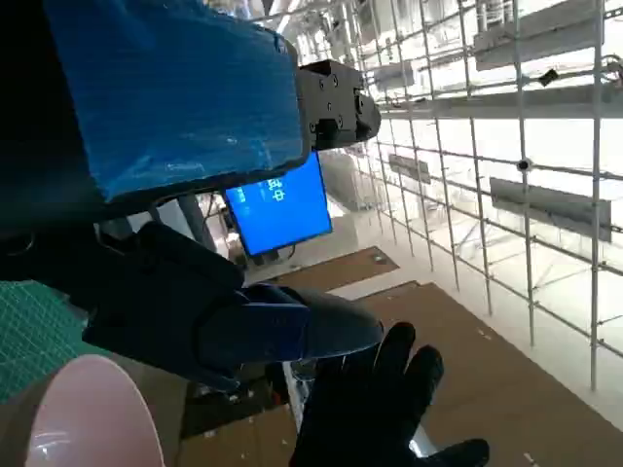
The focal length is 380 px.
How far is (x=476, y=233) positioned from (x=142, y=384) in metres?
3.086

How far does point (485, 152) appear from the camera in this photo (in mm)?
3241

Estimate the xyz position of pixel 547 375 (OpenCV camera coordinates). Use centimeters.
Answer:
(152.3, 89.4, 242.6)

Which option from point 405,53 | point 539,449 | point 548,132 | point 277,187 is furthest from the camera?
point 405,53

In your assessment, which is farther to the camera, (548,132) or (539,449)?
(548,132)

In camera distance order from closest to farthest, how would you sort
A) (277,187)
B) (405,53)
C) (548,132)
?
(277,187) < (548,132) < (405,53)

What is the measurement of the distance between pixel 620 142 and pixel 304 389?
253.0 cm

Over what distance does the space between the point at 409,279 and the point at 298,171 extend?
2.835m

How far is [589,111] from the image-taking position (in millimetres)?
2177

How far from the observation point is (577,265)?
2.652 metres

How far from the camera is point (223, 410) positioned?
2.560 metres

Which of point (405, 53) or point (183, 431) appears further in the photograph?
point (405, 53)

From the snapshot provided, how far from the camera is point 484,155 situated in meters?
3.253

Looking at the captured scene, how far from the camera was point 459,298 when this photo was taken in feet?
11.384

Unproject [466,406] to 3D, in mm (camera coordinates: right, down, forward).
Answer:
(953, 1039, 2309)

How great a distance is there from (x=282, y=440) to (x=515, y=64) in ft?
9.474

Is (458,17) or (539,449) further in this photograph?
(458,17)

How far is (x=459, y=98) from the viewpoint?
327.1cm

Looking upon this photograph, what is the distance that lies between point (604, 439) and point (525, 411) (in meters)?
0.366

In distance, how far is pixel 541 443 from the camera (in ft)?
6.603

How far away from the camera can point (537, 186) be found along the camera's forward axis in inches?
109.30

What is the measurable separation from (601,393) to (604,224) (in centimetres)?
102.4

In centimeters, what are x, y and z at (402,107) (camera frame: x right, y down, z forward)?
(101.4, -141.4, 418.9)
